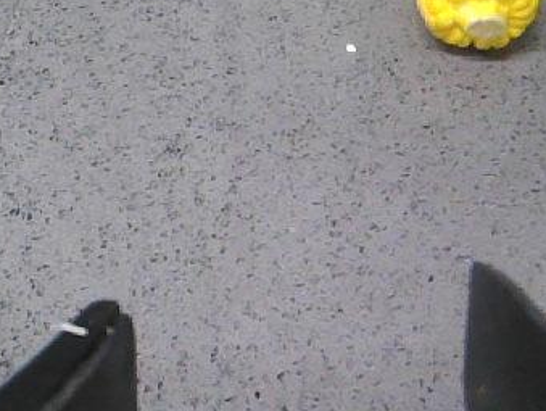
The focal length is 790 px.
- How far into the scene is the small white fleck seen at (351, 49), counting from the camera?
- About 349 millimetres
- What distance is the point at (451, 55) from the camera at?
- About 346 millimetres
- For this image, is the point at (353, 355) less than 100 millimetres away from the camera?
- No
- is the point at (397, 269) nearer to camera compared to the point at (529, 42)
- Yes
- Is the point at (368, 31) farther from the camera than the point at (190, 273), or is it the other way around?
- The point at (368, 31)
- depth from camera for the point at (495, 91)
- About 336 millimetres
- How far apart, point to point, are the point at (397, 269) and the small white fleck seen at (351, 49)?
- About 109 millimetres
